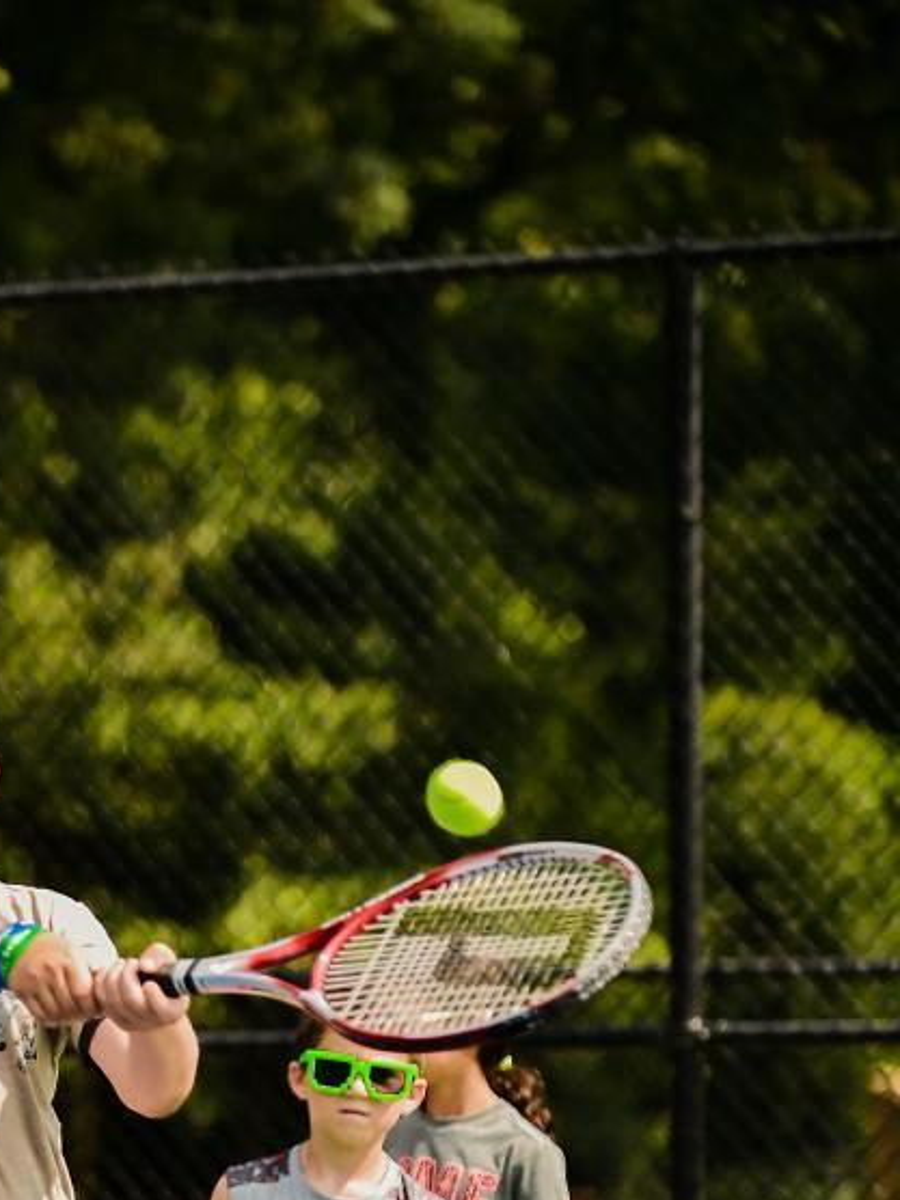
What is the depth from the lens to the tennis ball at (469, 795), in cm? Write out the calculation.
Edges: (423, 799), (505, 800)
True size parallel to the image plane: about 13.6 cm
Size in the image = sqrt((505 - 423)^2 + (800 - 799)^2) = 82 px
Focal length: about 7060 px
Depth = focal length * true size / size in the image = 7060 * 13.6 / 82 = 1170.9 cm
